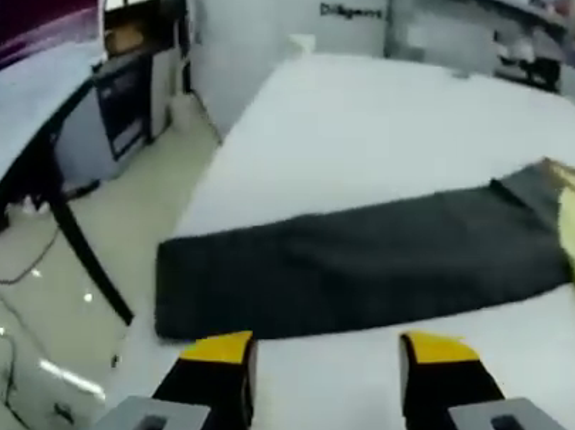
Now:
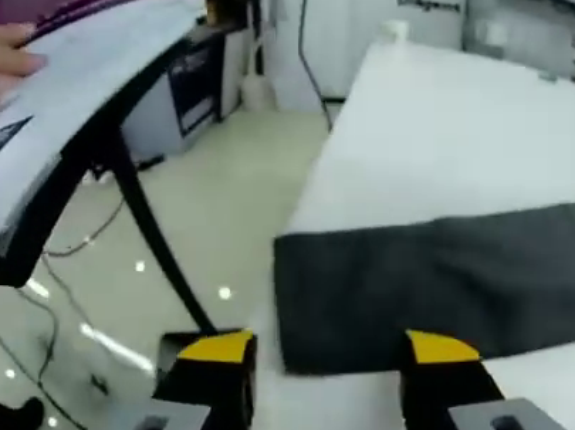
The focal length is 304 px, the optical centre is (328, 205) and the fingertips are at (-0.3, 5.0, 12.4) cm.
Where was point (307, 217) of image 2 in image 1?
[191, 223]
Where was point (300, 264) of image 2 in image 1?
[177, 265]
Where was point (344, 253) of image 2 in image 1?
[215, 252]
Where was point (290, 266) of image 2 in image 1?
[168, 267]
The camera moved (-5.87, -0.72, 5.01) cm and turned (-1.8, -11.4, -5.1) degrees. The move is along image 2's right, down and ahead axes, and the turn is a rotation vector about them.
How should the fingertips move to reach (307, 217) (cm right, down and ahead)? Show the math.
In image 1: (191, 223)
Lens distortion: too large to triangulate
Estimated depth ≈ 21.7 cm
Right of the camera = (x - centre x) * depth / focal length = (307 - 328) * 21.7 / 304 = -1.5 cm
Down from the camera = (y - centre y) * depth / focal length = (217 - 205) * 21.7 / 304 = 0.9 cm
Offset = (right, down, depth) - fingertips = (-1.5, 0.9, 21.7) - (-0.3, 5.0, 12.4) = (-1.2, -4.1, 9.3) cm
Would closing now pinch that exact spot? no
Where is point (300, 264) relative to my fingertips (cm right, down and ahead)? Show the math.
In image 1: (177, 265)
Lens distortion: too large to triangulate
Estimated depth ≈ 17.9 cm
Right of the camera = (x - centre x) * depth / focal length = (300 - 328) * 17.9 / 304 = -1.6 cm
Down from the camera = (y - centre y) * depth / focal length = (264 - 205) * 17.9 / 304 = 3.5 cm
Offset = (right, down, depth) - fingertips = (-1.6, 3.5, 17.9) - (-0.3, 5.0, 12.4) = (-1.3, -1.5, 5.5) cm
Would closing now pinch that exact spot? no
